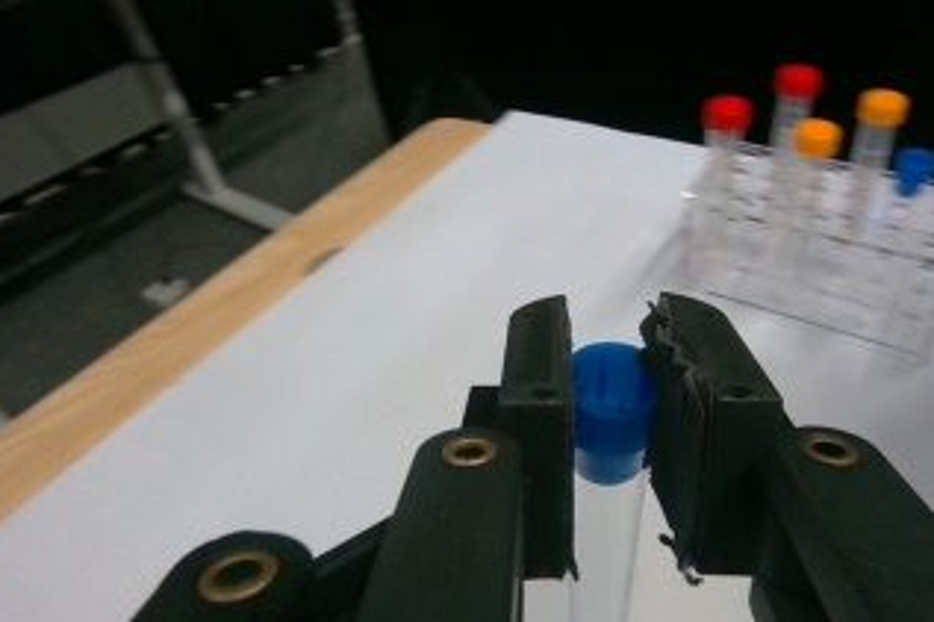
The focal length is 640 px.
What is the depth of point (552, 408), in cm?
7.7
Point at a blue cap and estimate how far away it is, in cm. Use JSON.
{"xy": [614, 387], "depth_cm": 9.4}
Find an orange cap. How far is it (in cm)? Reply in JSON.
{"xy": [882, 104], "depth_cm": 34.2}
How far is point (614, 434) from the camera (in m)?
0.091
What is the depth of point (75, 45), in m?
1.434
